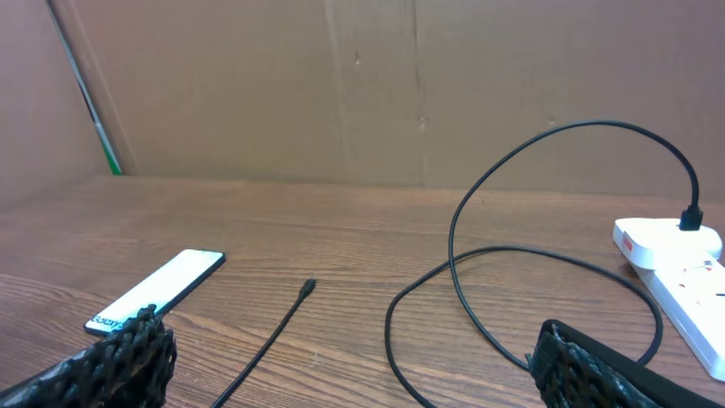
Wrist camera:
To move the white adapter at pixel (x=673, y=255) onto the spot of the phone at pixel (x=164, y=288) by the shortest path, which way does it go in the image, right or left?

left

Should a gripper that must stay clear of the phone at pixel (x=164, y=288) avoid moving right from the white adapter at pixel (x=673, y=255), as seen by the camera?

no

